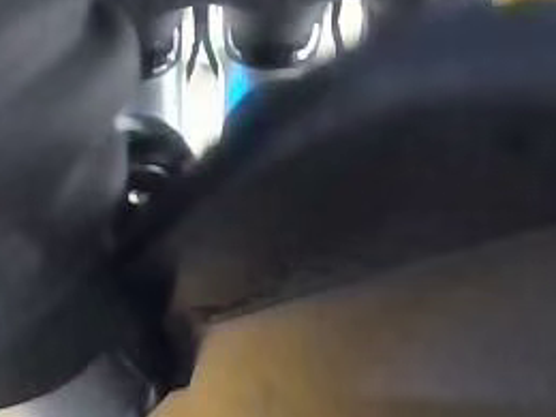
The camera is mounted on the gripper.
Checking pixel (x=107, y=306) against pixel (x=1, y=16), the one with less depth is pixel (x=1, y=16).
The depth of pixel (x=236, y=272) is 77 mm.
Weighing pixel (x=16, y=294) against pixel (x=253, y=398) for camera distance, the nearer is pixel (x=16, y=294).
